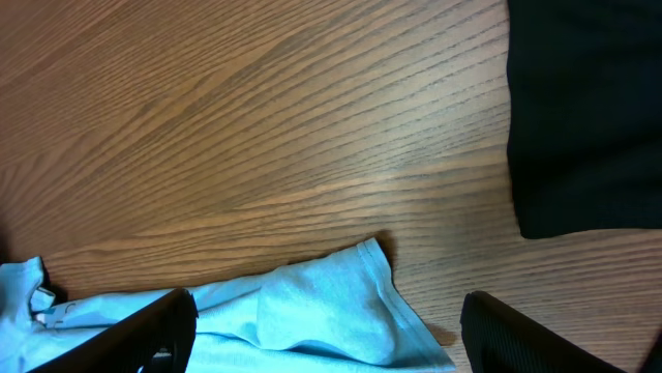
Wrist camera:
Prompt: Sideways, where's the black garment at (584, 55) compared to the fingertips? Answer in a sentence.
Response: Seen from the wrist camera, the black garment at (584, 55) is offset from the fingertips by 15.1 cm right.

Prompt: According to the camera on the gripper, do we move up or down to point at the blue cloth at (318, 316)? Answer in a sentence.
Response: To line up on the blue cloth at (318, 316), the camera view shows the gripper should go down.

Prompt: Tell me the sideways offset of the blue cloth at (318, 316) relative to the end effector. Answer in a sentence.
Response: I need to move sideways to line up with the blue cloth at (318, 316), and the move is 0.8 cm left.

